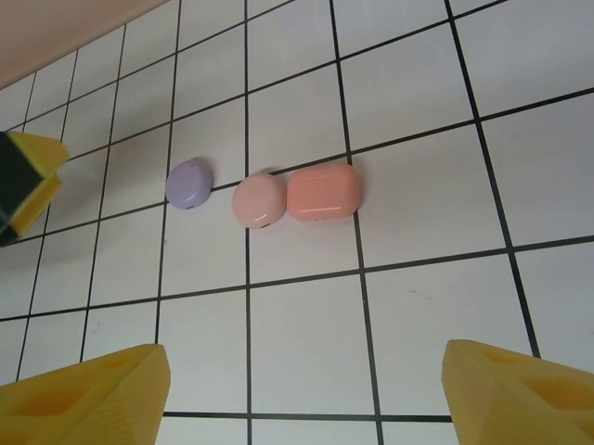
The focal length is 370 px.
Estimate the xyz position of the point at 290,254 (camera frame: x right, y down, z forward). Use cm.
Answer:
(-0.6, 2.3, 30.5)

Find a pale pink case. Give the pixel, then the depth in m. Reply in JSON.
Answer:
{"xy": [259, 200], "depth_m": 0.309}

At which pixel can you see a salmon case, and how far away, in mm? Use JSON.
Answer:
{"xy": [322, 192], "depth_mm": 285}

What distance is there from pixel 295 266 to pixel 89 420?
242mm

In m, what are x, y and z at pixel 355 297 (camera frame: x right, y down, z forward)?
(0.043, 0.053, 0.272)

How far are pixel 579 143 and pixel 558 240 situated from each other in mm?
68

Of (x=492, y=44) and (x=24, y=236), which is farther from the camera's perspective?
(x=24, y=236)

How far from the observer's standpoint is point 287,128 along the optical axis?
34.4 centimetres

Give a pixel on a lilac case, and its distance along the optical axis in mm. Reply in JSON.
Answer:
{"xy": [189, 184], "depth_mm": 360}

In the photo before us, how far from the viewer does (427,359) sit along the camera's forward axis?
0.241 meters

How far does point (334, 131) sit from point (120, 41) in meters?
0.385

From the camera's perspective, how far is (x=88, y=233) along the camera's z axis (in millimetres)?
423

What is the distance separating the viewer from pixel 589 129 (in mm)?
239

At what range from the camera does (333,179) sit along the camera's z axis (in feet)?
0.930

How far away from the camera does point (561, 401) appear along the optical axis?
0.069 meters

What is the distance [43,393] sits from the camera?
0.228 ft

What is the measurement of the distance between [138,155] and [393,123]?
292mm

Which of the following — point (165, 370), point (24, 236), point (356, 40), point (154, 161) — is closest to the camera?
point (165, 370)

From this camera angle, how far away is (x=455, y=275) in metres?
0.248

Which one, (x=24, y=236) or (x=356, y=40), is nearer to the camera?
(x=356, y=40)
